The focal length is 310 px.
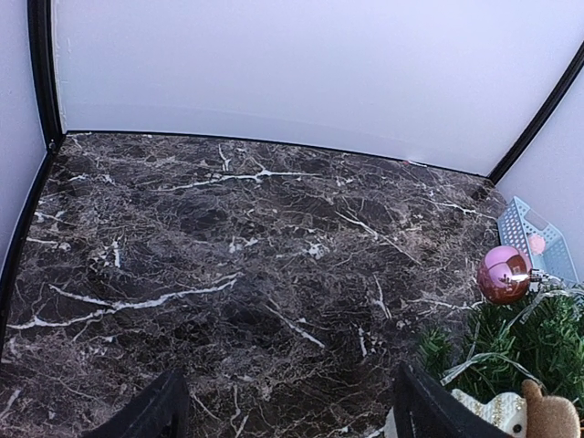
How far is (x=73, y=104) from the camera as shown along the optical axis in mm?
440

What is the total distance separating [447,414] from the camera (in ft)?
0.202

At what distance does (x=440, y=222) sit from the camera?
1.907 ft

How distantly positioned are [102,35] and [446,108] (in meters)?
0.712

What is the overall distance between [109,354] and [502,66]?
2.967 ft

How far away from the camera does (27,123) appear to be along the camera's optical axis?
0.365m

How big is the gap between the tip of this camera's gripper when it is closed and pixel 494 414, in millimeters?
128

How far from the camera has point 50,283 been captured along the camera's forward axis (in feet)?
0.938

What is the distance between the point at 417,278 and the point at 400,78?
38.9 cm

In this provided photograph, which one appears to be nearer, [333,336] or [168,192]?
[333,336]

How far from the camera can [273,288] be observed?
378 mm

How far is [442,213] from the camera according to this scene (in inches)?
23.92

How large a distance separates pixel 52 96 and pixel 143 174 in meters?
0.230

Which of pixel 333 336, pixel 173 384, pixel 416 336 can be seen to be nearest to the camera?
pixel 173 384

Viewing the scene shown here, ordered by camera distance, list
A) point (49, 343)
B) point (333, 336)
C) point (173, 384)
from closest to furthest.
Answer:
point (173, 384) → point (49, 343) → point (333, 336)

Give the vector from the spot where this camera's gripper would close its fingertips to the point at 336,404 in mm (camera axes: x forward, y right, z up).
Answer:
(207, 55, -147)

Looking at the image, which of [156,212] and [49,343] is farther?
[156,212]

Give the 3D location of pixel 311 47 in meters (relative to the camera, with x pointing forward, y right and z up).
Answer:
(0.477, 0.047, 0.294)

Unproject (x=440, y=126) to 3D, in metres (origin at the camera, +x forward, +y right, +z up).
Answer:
(0.675, 0.380, 0.229)

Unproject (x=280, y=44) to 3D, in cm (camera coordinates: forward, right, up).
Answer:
(46.1, -0.6, 29.0)

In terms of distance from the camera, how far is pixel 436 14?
449 mm

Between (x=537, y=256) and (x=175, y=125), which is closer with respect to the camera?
(x=175, y=125)

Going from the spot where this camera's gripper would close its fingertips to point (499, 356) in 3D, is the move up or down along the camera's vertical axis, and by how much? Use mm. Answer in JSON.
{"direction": "down", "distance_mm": 32}

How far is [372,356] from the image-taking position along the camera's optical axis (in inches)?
13.87

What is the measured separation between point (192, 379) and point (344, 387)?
168 mm

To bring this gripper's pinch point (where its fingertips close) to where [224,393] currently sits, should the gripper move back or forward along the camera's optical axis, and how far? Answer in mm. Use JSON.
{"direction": "forward", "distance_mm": 186}

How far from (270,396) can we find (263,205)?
0.271 metres
